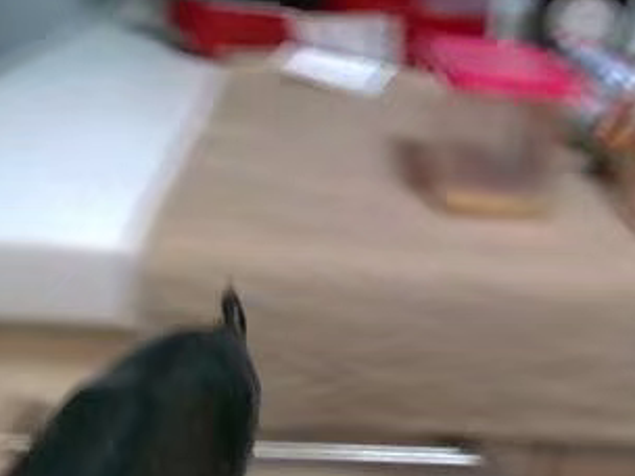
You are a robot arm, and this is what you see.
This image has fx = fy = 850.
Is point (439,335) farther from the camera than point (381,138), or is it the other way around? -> point (381,138)
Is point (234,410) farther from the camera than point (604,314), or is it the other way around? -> point (604,314)
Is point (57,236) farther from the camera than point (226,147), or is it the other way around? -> point (226,147)
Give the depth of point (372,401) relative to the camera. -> 35.1 centimeters
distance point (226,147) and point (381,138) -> 9.0 centimeters
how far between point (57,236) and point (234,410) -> 26.7 centimeters
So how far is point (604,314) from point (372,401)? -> 10.3 centimeters
